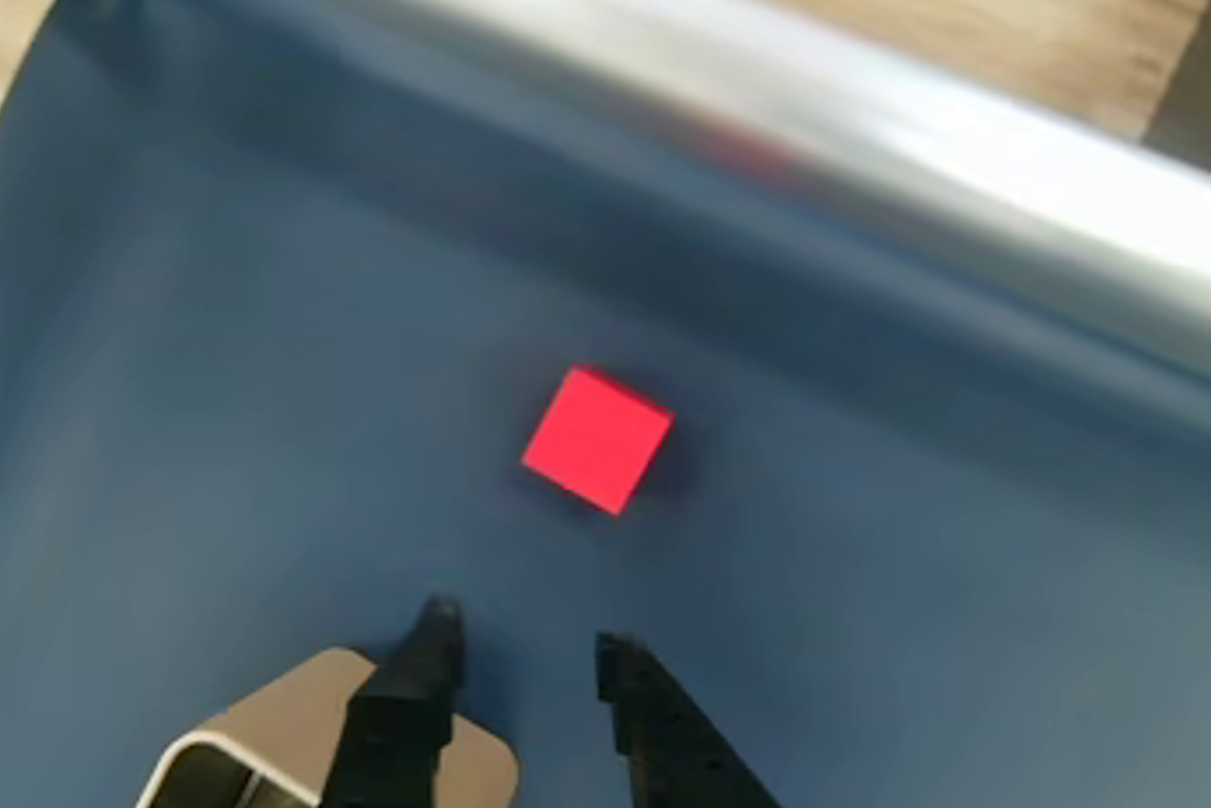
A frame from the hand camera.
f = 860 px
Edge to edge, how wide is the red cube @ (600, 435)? Approx. 2.9 centimeters
